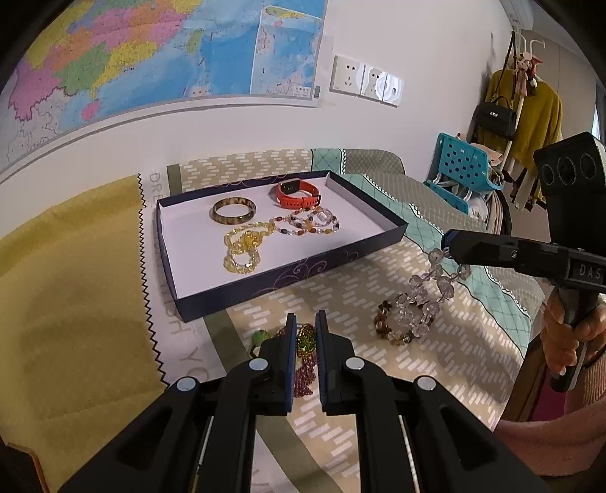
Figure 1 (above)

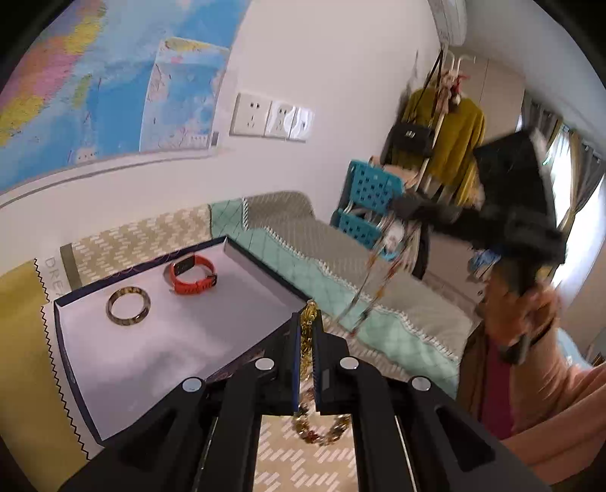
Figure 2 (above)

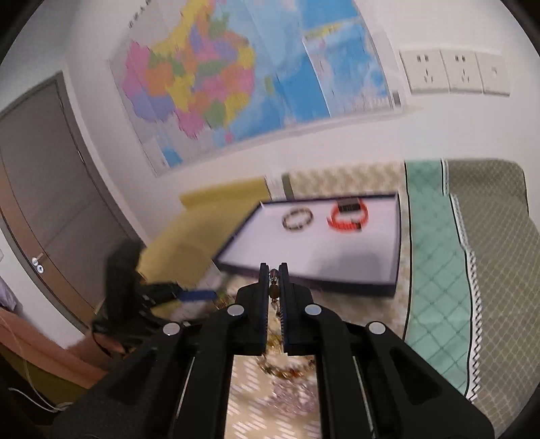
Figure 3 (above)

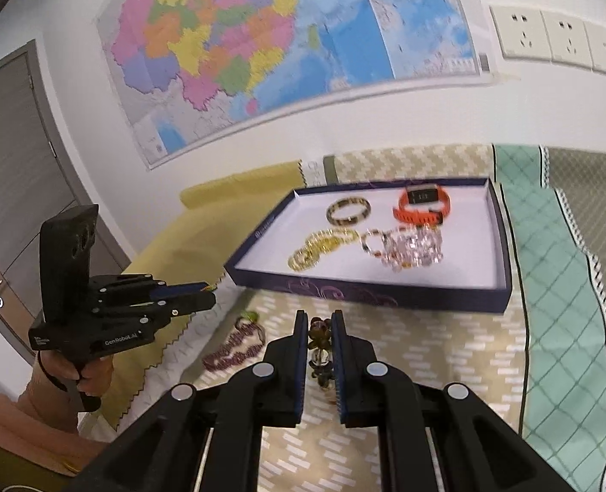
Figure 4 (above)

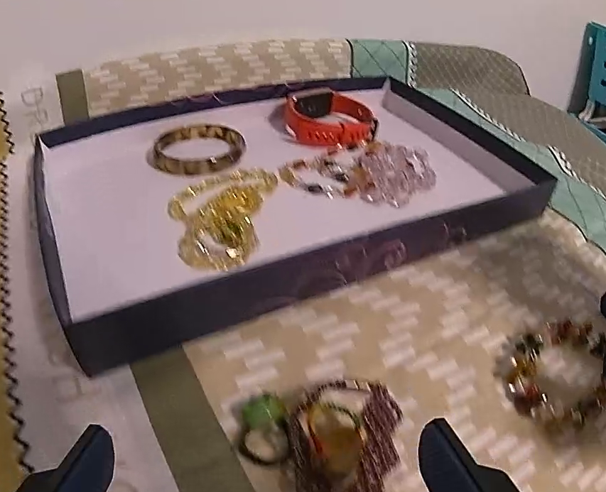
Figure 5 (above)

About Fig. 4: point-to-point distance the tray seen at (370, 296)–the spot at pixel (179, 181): 71.3 centimetres
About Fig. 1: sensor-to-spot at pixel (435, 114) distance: 62.4 centimetres
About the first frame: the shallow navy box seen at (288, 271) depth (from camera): 21.3 centimetres
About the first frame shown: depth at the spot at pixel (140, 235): 25.3 centimetres
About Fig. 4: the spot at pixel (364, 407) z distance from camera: 6.2 centimetres
